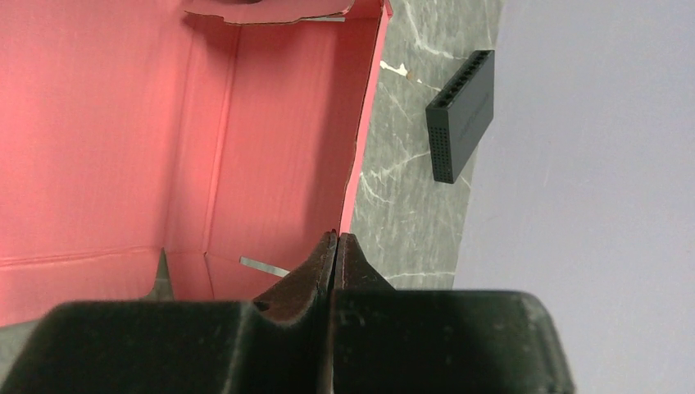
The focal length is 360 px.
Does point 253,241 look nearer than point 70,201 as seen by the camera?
No

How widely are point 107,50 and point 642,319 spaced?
24.59 inches

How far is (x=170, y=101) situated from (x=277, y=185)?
0.061 m

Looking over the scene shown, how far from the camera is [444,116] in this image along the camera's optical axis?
1.224ft

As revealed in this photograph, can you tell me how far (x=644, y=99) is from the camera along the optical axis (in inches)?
17.79

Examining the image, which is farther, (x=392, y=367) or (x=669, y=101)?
(x=669, y=101)

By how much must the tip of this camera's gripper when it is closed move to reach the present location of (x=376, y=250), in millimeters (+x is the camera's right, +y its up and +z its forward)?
(28, -36, 203)

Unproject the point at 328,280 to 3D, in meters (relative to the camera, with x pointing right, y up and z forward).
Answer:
(-0.007, -0.022, 0.092)

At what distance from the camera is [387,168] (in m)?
0.338

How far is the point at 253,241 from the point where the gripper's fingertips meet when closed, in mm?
50

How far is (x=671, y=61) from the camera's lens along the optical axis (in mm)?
435

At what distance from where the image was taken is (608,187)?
0.481m

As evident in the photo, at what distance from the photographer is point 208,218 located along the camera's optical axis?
0.600ft

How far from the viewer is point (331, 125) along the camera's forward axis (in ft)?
0.509

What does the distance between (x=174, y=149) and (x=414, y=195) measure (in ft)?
0.923

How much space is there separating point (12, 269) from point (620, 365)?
644 mm

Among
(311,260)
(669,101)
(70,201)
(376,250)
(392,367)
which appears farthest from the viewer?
(669,101)

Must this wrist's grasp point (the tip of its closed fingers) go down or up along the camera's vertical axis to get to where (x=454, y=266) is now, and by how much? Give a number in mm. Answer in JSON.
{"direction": "down", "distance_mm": 100}

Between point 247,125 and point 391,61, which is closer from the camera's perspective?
point 247,125

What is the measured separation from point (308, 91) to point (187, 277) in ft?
0.360

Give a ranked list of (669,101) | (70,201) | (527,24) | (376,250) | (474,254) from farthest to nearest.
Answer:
(474,254)
(527,24)
(669,101)
(376,250)
(70,201)

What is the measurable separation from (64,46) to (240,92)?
0.070m

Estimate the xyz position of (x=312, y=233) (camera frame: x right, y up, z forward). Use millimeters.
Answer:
(-18, -17, 158)

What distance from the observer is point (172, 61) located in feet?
0.517

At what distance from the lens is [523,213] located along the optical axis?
546 millimetres

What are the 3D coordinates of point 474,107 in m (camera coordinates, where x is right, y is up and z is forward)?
(0.147, 0.107, 0.435)

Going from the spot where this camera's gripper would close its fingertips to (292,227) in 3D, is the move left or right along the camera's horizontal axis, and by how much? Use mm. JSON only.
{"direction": "left", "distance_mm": 22}
